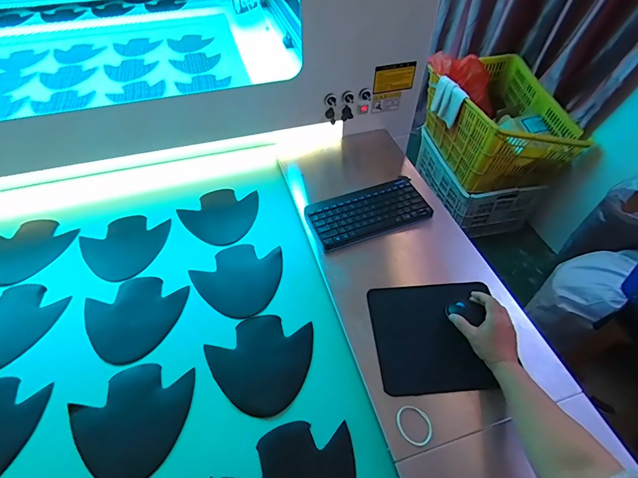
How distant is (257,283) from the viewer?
79.3 cm

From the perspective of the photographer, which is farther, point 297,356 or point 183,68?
point 183,68

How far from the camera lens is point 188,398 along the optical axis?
0.63m

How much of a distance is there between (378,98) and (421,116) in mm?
1386

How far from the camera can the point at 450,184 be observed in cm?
177.9

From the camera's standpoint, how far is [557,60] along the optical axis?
1.52m

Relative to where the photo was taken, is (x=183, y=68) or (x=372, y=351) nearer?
(x=372, y=351)

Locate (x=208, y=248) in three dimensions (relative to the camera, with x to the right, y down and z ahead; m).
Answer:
(-0.259, 0.022, 0.852)

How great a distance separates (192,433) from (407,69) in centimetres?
97.6

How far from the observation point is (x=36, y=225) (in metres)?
0.90

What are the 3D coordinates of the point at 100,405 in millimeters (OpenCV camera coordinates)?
(-371, 283, 620)

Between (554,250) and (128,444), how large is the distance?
208.1 centimetres

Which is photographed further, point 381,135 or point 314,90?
point 381,135

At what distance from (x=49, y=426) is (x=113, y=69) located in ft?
4.41

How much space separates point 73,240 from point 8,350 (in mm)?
271

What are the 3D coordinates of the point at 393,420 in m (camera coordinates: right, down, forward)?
(0.120, 0.293, 0.587)

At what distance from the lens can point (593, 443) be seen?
17.45 inches

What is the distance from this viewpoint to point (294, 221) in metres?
0.89

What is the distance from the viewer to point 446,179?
1.81 meters

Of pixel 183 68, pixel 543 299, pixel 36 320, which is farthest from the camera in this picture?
pixel 183 68

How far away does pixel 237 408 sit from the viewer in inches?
24.62

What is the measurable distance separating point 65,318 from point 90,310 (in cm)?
4.7

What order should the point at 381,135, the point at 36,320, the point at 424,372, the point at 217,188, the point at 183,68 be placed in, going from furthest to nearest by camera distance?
the point at 183,68 > the point at 381,135 > the point at 217,188 > the point at 36,320 > the point at 424,372
